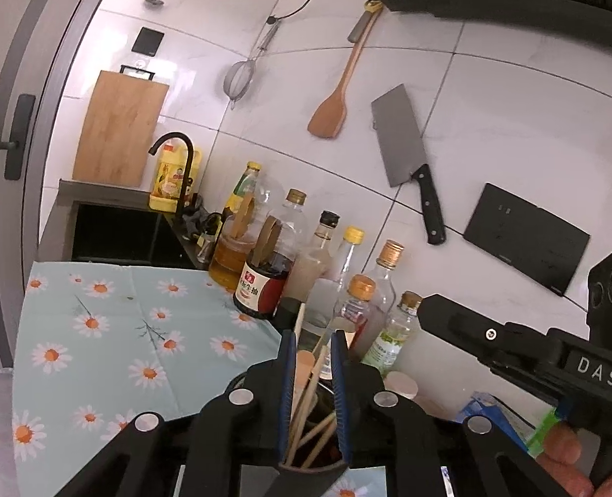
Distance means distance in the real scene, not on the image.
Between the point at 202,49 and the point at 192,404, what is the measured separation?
103.4cm

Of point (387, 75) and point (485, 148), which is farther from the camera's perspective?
point (387, 75)

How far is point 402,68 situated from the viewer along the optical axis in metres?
0.491

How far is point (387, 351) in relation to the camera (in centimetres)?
41.6

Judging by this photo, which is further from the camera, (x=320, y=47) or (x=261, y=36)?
(x=261, y=36)

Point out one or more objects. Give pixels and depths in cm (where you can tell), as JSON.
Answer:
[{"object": "dark utensil holder", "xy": [314, 471], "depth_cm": 14.9}, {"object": "wooden chopsticks", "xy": [309, 409]}, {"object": "wooden cutting board", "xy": [121, 131], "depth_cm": 80.7}, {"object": "black faucet", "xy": [188, 164], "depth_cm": 88.1}, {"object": "black sink", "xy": [116, 235], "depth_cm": 87.9}, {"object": "cleaver", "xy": [405, 151], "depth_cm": 46.9}]

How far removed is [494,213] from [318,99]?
0.478 meters

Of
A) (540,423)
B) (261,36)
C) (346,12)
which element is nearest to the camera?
(540,423)

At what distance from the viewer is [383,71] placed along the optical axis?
52.6cm

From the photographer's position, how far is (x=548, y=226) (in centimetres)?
30.5

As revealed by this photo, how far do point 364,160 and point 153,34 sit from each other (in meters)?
0.820

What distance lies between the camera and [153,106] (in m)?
0.835

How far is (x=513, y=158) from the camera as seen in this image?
0.347 metres

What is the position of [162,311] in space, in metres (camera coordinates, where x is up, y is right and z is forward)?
(-0.109, -0.257, 0.495)

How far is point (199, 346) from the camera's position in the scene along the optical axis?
1.480 feet

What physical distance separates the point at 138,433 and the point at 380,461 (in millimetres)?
63

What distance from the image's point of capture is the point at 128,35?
67.0 cm

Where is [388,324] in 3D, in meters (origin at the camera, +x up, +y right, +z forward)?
(-0.109, 0.119, 0.422)
